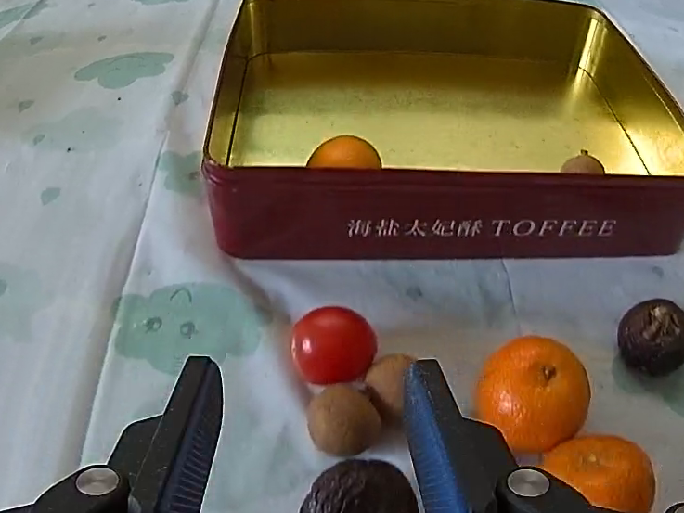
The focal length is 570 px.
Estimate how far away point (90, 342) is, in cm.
22.1
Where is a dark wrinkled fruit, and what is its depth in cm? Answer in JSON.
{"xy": [360, 511], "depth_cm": 15.1}
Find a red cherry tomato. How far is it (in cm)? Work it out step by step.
Location: (334, 343)
Edge pixels: (291, 345), (376, 345)
Size in the image = 376 - 291 = 85 px
Real size ~ 3.0 cm
Depth = focal length * real size / size in the image = 570 * 3.0 / 85 = 20.1 cm
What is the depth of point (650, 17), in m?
0.44
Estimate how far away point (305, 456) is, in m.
0.19
